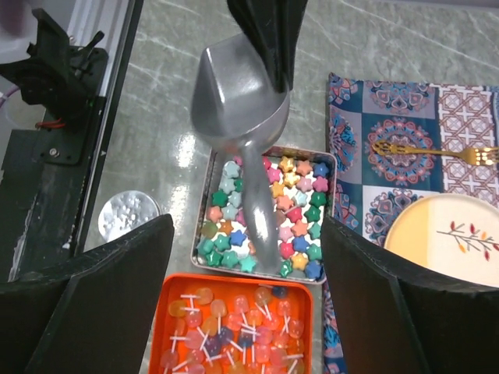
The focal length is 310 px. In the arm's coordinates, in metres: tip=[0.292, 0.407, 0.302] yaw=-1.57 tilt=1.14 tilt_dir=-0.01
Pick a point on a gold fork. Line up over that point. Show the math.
Gold fork: at (437, 152)
Going straight down, the gripper lands at: (245, 228)
Offset right in the image ≈ 0.285 m
Offset up in the image ≈ 0.151 m
Image right, in the arm's axes = (cos(yaw), sin(yaw)) = (cos(-1.57), sin(-1.57)) = (0.001, -1.000)
Image up, in the arm's axes = (-sin(yaw), cos(yaw)) = (1.000, 0.001)
Move = offset right × image right + offset up × image up = 0.285 × (0.001, -1.000) + 0.151 × (1.000, 0.001) = (0.151, -0.285) m
New position = tip + move = (0.292, 0.407) + (0.151, -0.285) = (0.443, 0.122) m
Distance to move = √(0.151² + (-0.285)²) = 0.323 m
Lined up to begin with (within 0.02 m)? 0.323 ≥ 0.02, so no
